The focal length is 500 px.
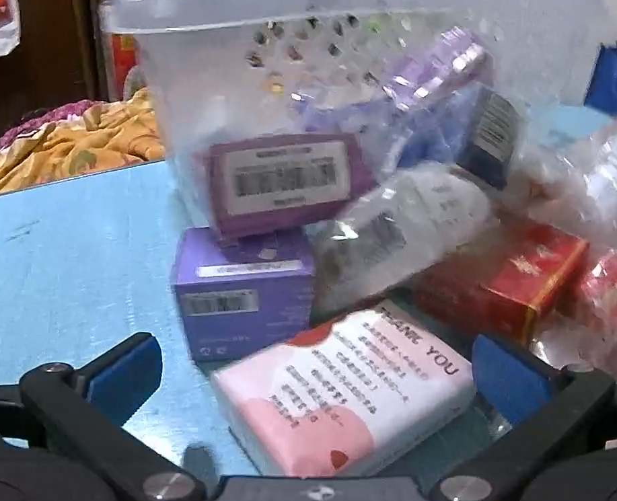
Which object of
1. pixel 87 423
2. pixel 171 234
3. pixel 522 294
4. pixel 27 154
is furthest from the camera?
pixel 27 154

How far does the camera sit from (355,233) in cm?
16.8

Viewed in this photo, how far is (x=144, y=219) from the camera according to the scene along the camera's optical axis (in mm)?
281

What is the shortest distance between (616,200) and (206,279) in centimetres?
16.4

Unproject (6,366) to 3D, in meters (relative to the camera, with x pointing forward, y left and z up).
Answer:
(0.185, 0.130, -0.051)

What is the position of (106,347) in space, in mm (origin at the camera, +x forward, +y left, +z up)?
(197, 85, -41)

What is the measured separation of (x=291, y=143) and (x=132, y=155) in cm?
83.2

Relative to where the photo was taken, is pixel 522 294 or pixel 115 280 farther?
pixel 115 280

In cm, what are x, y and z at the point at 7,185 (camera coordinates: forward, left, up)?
(91.5, 63.4, 12.8)

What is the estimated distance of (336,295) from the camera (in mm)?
181

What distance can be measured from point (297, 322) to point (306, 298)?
0.038ft

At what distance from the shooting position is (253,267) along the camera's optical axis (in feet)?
0.57

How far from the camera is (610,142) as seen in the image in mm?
184

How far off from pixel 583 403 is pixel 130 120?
1.16m

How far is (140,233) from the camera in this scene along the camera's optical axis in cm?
26.8

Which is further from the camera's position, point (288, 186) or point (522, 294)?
point (288, 186)

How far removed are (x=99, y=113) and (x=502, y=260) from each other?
3.962ft

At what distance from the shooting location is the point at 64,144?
101.0cm

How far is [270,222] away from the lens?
0.18 meters

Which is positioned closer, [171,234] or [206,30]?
[206,30]

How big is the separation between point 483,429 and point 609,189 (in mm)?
109

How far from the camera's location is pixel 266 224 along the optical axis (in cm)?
18.1

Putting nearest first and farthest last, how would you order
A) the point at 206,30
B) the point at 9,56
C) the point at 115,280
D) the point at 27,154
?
1. the point at 206,30
2. the point at 115,280
3. the point at 27,154
4. the point at 9,56
